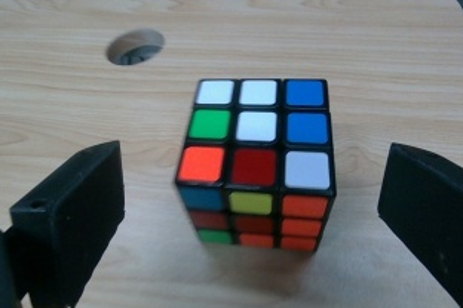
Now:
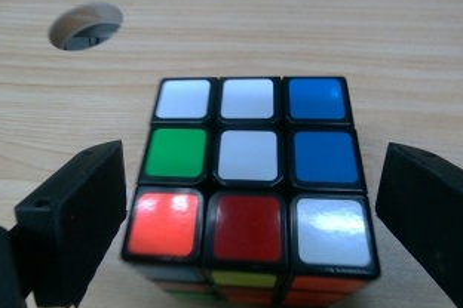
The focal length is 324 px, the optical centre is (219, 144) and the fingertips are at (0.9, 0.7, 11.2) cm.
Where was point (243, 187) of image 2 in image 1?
[252, 145]
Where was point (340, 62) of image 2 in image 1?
[339, 77]
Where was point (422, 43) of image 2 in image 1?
[406, 63]
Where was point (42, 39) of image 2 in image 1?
[100, 56]
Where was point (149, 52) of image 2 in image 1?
[185, 67]
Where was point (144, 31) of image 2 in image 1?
[181, 52]
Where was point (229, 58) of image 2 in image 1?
[249, 73]
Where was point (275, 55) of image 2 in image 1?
[286, 71]
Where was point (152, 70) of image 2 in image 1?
[186, 81]
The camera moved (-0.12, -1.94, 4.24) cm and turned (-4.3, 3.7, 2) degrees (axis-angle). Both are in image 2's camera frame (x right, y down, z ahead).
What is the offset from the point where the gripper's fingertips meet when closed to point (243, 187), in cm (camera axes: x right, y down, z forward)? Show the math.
Same point in image 1: (252, 145)
Lens distortion: small
Without the rotation = (252, 145) rotated by (4.3, -3.7, -2) degrees = (231, 120)
Parallax in y = 120 - 187 = -67 px
Pixels from centre = 120 - 144 = -24 px
Depth = (focal length * move down - pixels from centre * move ahead) / parallax = (324 * (-1.94) - (-24) * 4.24) / (-67) = (-628.56 - (-101.76)) / (-67) = -526.8 / (-67) = 7.9 cm
Right of the camera = (x - centre x) * depth / focal length = (243 - 219) * 7.9 / 324 = 0.6 cm
Down from the camera = (y - centre y) * depth / focal length = (187 - 144) * 7.9 / 324 = 1.0 cm
Offset = (right, down, depth) - fingertips = (0.6, 1.0, 7.9) - (0.9, 0.7, 11.2) = (-0.3, 0.3, -3.3) cm
Between the fingers? maybe
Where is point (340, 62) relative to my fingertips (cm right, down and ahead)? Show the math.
Same point in image 1: (339, 77)
Lens distortion: small
Without the rotation = (339, 77) rotated by (4.3, -3.7, -2) degrees = (315, 49)
Parallax in x = 315 - 340 = -25 px
Pixels from centre = 315 - 219 = 96 px
Depth = (focal length * move right - pixels from centre * move ahead) / parallax = (324 * (-0.12) - 96 * 4.24) / (-25) = (-38.88 - 407.04) / (-25) = -445.92 / (-25) = 17.8 cm
Right of the camera = (x - centre x) * depth / focal length = (340 - 219) * 17.8 / 324 = 6.6 cm
Down from the camera = (y - centre y) * depth / focal length = (62 - 144) * 17.8 / 324 = -4.5 cm
Offset = (right, down, depth) - fingertips = (6.6, -4.5, 17.8) - (0.9, 0.7, 11.2) = (5.7, -5.2, 6.6) cm
Between the fingers? no
